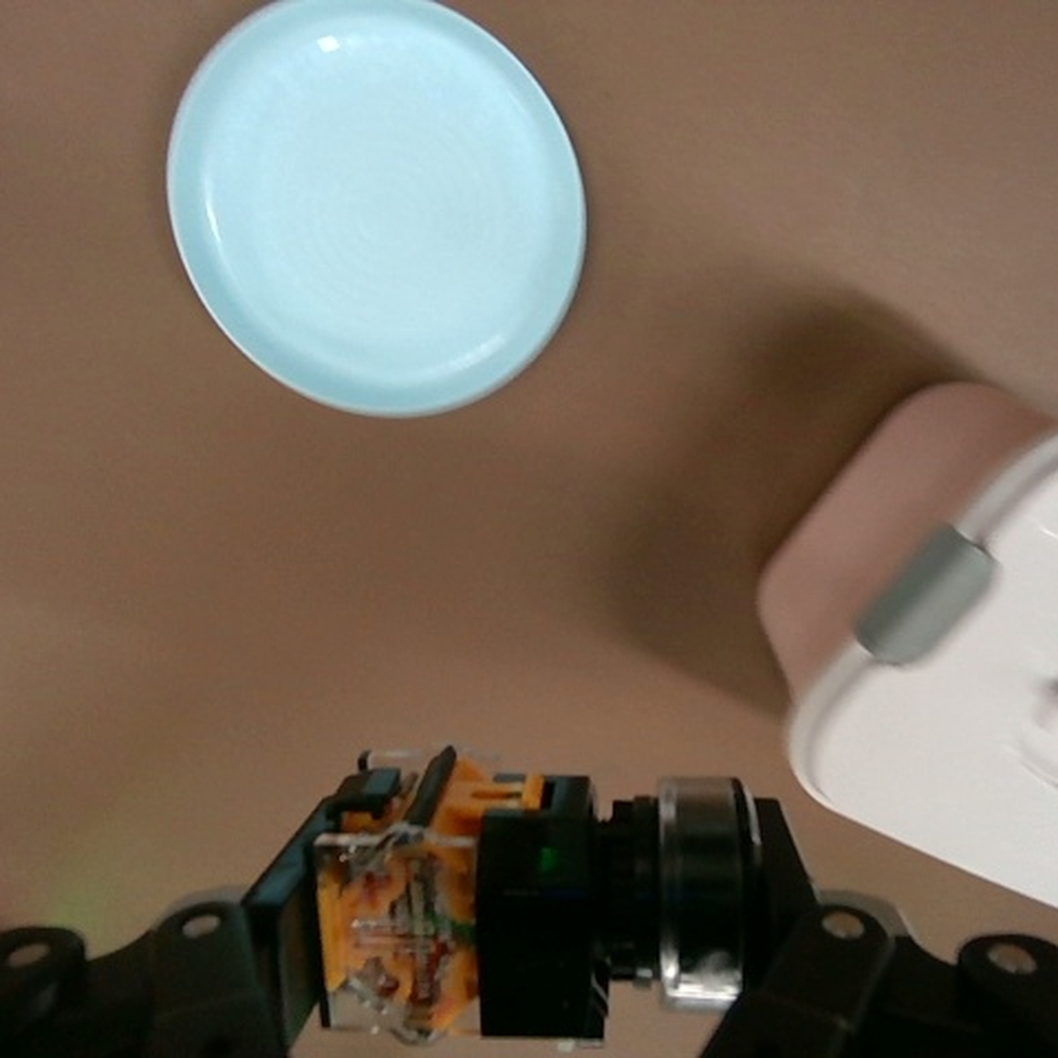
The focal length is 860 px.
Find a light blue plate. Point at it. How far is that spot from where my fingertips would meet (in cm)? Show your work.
Where the fingertips would meet: at (548, 861), depth ≈ 16.4 cm
Light blue plate: at (378, 203), depth ≈ 40.0 cm
Ahead = object depth - fingertip depth = 40.0 - 16.4 = 23.6 cm
Right of the fingertips ≈ -9.5 cm
Down from the fingertips ≈ -21.9 cm
Total distance = √(ahead² + right² + down²) = √(23.6² + (-9.5)² + (-21.9)²) = 33.6 cm
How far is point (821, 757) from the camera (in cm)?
40.9
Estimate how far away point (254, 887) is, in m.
0.123
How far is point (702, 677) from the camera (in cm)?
57.2
